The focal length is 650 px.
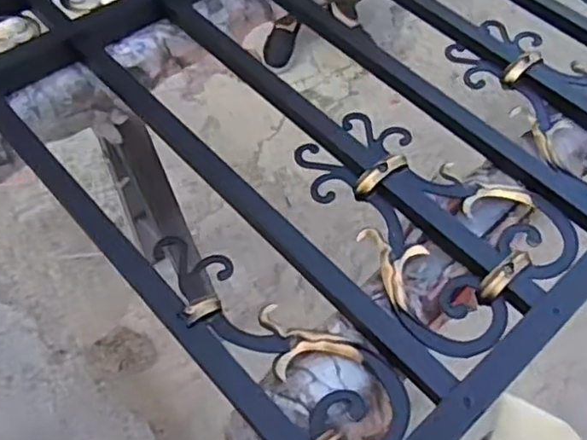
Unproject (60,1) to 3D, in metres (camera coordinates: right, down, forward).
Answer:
(-0.310, -0.300, 0.925)

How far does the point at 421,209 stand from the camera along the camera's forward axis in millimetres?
703

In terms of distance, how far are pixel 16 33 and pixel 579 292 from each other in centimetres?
77.3

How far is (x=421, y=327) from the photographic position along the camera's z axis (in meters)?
0.638

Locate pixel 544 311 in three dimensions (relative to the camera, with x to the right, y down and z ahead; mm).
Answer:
(248, 89, 616)

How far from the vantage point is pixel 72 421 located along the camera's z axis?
52.96 inches

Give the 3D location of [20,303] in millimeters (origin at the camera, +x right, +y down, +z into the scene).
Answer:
(-564, 172, 1479)

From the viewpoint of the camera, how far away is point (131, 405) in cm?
135.4

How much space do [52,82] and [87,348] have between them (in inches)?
28.08

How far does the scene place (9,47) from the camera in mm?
893

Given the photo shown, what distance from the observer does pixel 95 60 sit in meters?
0.873

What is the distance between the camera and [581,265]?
2.115 ft

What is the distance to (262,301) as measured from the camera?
147.3cm

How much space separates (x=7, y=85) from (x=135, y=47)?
0.543 feet

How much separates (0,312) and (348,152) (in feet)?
3.307

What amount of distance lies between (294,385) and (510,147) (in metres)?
0.375

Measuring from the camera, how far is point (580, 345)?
1340 mm
